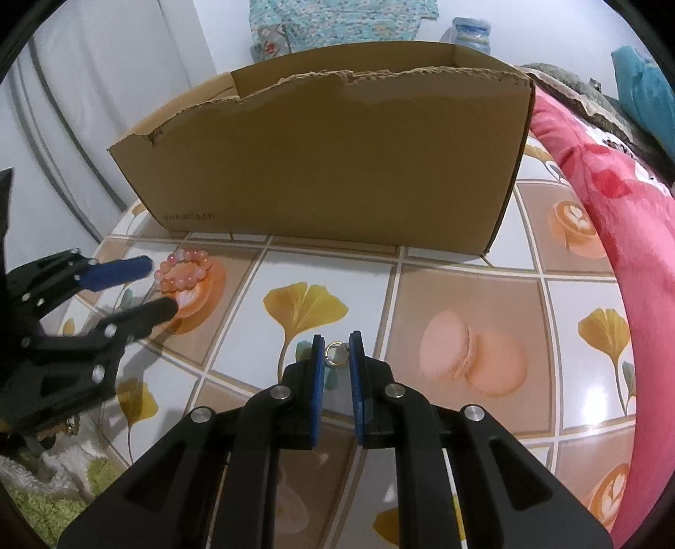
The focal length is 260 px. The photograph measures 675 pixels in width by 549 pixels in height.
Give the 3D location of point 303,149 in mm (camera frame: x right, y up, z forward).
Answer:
(-15, 65, 119)

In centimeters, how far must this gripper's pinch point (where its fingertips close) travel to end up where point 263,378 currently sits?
4.3

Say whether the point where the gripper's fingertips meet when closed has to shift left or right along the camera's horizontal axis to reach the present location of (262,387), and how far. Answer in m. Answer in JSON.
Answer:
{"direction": "left", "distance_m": 0.039}

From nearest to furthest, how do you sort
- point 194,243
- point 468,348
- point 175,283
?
point 468,348 → point 175,283 → point 194,243

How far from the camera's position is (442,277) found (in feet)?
0.48

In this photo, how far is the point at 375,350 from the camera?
0.13m

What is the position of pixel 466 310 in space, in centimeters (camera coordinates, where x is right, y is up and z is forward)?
(7.4, -1.7, 13.0)

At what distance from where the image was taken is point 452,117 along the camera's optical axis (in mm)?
84

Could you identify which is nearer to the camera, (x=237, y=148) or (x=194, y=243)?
(x=237, y=148)

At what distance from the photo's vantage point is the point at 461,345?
0.392 feet

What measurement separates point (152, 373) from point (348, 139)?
0.616ft

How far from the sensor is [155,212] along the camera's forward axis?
0.21m

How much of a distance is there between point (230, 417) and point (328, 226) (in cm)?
12.7

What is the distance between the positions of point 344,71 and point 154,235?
0.26m

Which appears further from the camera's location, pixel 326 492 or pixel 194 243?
pixel 194 243

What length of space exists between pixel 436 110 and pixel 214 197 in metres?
0.15

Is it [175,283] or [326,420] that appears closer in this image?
[326,420]

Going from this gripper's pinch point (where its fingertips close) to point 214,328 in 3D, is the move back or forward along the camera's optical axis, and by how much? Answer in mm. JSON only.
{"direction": "forward", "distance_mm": 23}

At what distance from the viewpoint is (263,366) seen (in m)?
0.13

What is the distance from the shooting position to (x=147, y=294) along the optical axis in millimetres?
183

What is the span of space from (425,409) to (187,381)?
137mm

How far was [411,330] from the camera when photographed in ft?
0.43

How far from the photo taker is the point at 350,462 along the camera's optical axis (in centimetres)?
9.8

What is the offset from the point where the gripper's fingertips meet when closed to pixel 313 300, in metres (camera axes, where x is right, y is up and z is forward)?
(-0.013, 0.024, 0.023)

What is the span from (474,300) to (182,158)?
204 millimetres

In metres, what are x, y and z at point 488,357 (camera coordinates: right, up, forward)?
(0.079, -0.040, 0.111)

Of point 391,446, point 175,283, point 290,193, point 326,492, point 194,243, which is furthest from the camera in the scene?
point 194,243
